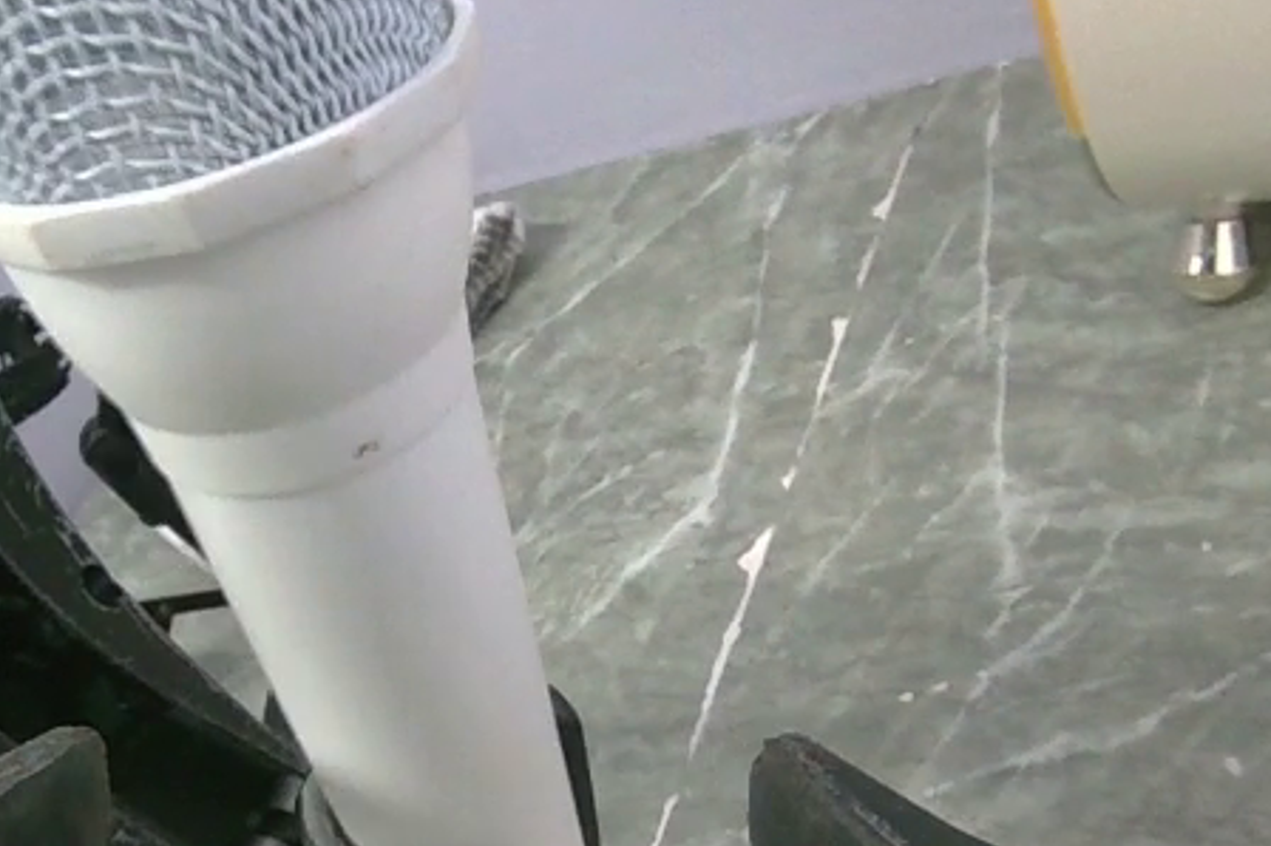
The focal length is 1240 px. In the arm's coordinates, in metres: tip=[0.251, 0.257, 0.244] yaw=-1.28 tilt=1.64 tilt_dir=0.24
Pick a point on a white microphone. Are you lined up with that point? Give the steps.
White microphone: pixel (191, 86)
Going straight down, the gripper lands at: (428, 759)
Error right in the picture ≈ 0.030 m (measured in the arm's xy plane; from this camera angle, the point appears left of the landing spot)
Error up in the picture ≈ 0.002 m
Picture right, in the arm's axes = (cos(yaw), sin(yaw)) = (cos(-1.28), sin(-1.28)) = (0.287, -0.958)
Picture up, in the arm's axes = (-sin(yaw), cos(yaw)) = (0.958, 0.287)
Move = error right × picture right + error up × picture up = 0.030 × (0.287, -0.958) + 0.002 × (0.958, 0.287) = (0.011, -0.028) m
New position = tip + move = (0.251, 0.257) + (0.011, -0.028) = (0.262, 0.229) m
Distance to move = √(0.011² + (-0.028)²) = 0.030 m
Lined up (within 0.02 m)? 0.030 ≥ 0.02, so no
